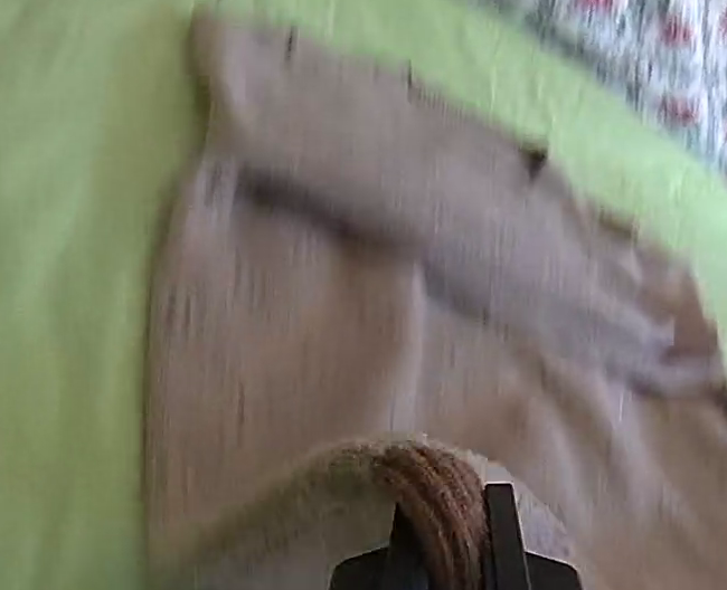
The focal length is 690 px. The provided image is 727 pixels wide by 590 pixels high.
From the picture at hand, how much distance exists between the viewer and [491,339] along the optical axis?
0.384m

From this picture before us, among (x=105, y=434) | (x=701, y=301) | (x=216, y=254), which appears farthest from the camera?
(x=701, y=301)

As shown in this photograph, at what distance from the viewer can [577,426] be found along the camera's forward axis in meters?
0.369

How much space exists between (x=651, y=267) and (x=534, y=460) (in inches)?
12.32

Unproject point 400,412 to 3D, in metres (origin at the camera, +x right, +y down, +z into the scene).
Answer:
(0.015, 0.049, 0.287)

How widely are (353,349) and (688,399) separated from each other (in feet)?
0.934

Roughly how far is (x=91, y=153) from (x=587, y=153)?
52.5 cm

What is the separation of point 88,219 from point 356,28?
0.354 meters

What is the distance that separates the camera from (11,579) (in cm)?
16.6

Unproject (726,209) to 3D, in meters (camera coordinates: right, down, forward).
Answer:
(0.470, -0.117, 0.809)

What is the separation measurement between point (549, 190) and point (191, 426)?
438mm

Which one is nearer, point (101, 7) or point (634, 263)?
point (101, 7)

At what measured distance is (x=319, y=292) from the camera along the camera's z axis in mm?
325

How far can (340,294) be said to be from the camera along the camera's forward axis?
33.2cm

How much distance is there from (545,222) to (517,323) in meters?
0.144

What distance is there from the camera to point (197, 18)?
438 mm

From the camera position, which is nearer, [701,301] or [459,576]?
[459,576]

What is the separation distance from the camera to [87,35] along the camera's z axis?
366mm

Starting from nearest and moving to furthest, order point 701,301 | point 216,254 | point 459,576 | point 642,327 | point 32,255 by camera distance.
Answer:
point 459,576 → point 32,255 → point 216,254 → point 642,327 → point 701,301

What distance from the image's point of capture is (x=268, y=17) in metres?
0.499

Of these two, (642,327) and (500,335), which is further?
(642,327)

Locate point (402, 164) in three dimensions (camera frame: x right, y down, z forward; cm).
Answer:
(2.4, -8.6, 44.9)

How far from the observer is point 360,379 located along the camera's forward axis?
0.955ft
